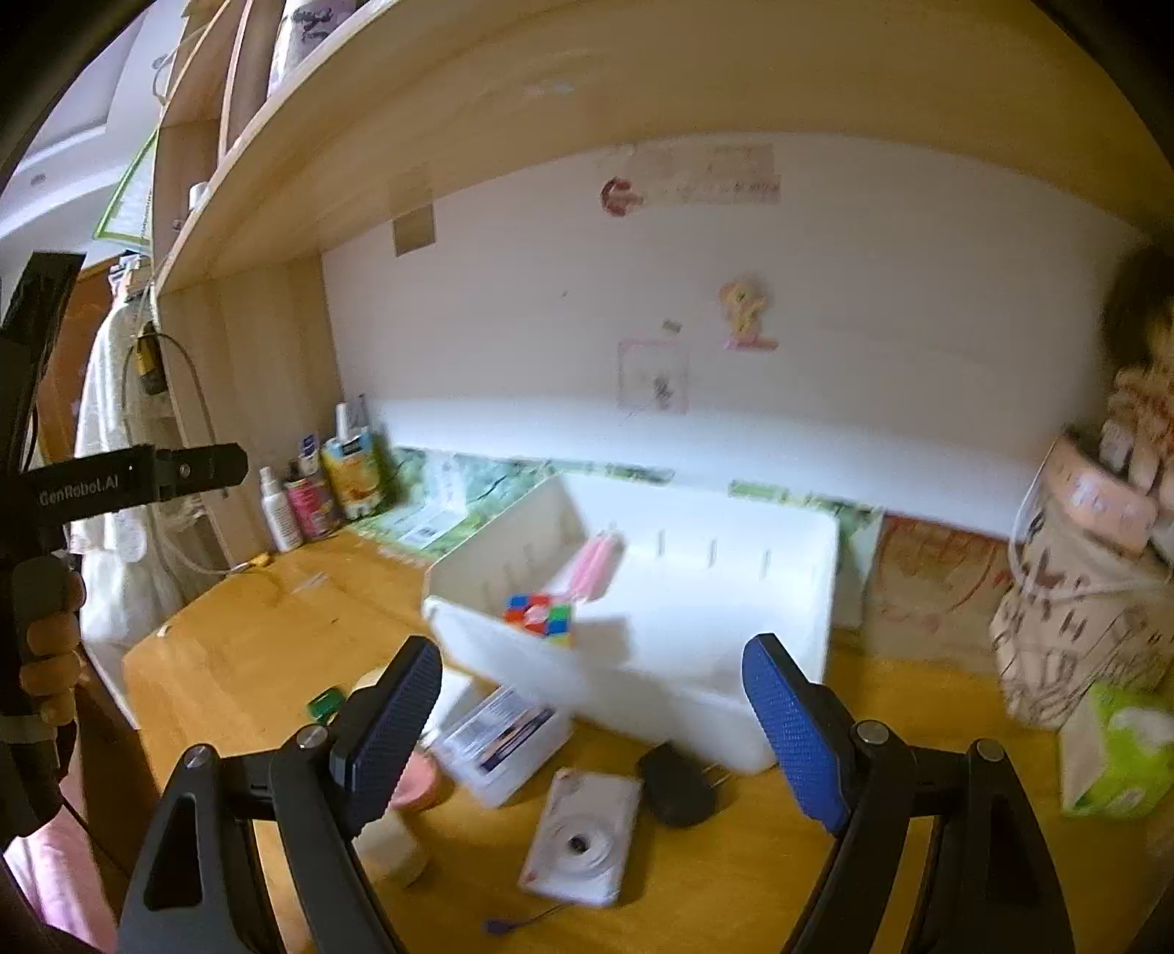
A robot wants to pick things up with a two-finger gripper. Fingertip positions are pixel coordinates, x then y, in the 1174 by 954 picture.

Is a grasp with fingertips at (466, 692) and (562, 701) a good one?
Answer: No

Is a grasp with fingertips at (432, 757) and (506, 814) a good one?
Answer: Yes

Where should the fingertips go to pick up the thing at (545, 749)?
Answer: [[432, 764], [538, 786]]

